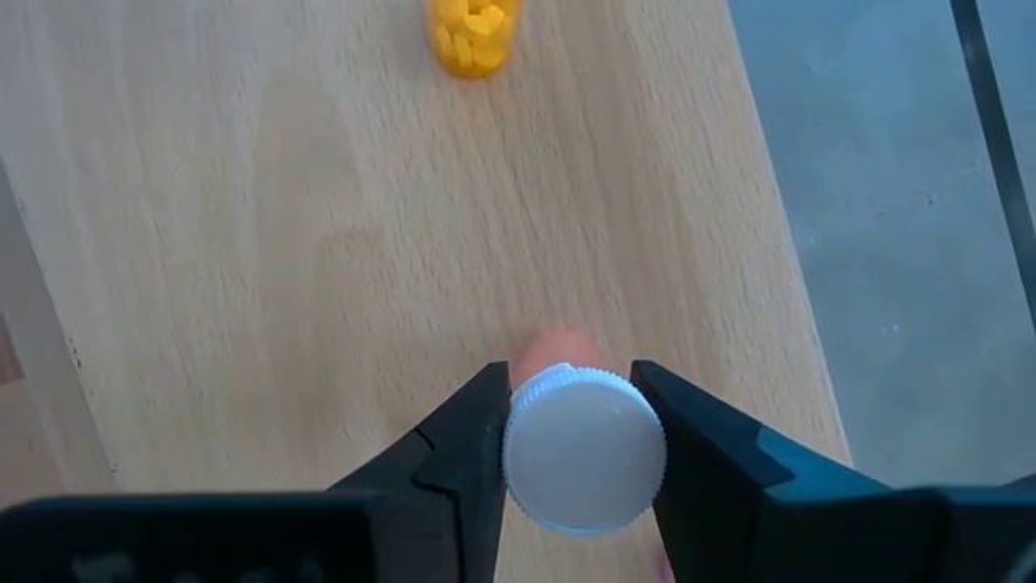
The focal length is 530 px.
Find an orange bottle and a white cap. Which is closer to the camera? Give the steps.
Orange bottle: pixel (470, 23), depth ≈ 12.9 cm
White cap: pixel (585, 438), depth ≈ 8.2 cm
Compare the depths: 8.2 < 12.9
Answer: white cap
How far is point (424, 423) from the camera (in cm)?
7.6
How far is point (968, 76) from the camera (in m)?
1.303
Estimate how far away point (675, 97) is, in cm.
15.3
